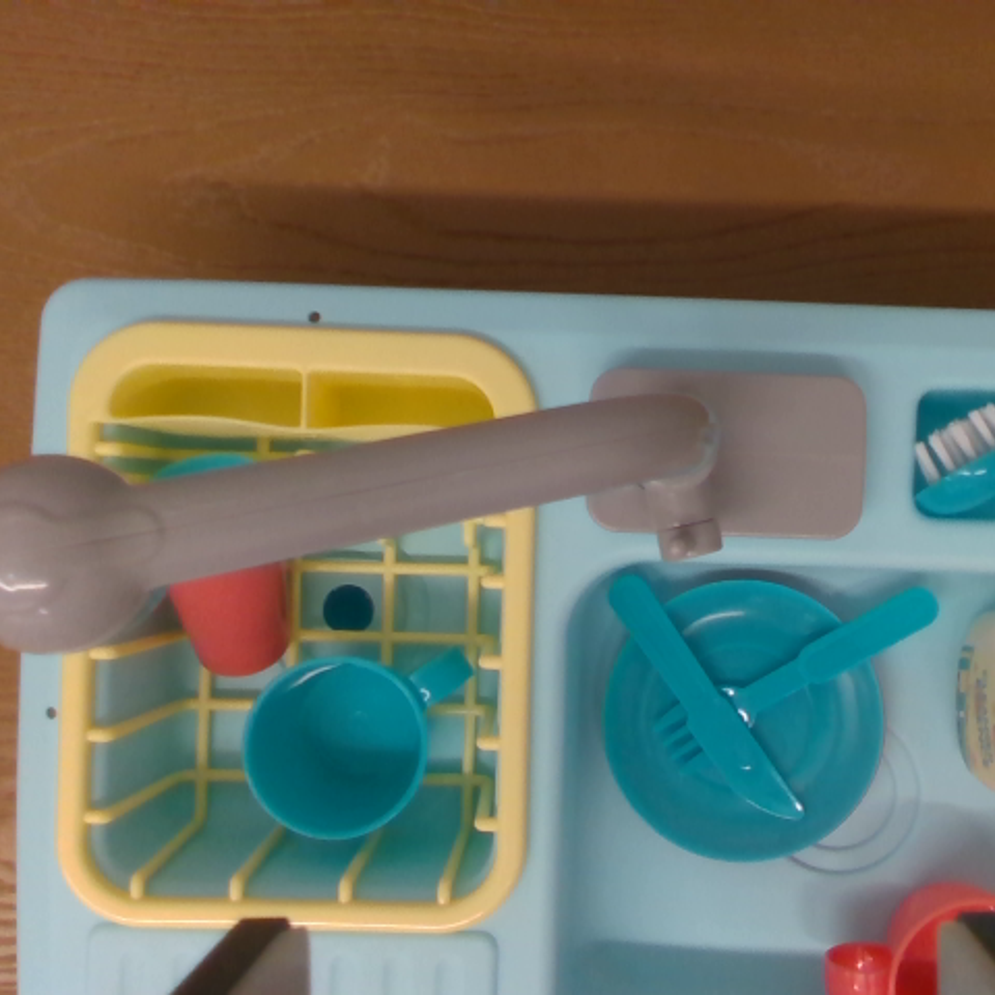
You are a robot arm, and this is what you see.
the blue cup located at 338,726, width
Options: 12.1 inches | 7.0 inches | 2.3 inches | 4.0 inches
2.3 inches
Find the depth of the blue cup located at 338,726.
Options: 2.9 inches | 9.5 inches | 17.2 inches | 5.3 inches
17.2 inches
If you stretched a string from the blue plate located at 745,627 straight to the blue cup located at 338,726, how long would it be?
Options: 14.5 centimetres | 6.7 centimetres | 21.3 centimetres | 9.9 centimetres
14.5 centimetres
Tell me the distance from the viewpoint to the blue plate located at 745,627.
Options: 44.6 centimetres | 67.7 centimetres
44.6 centimetres
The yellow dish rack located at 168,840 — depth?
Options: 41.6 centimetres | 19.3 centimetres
41.6 centimetres
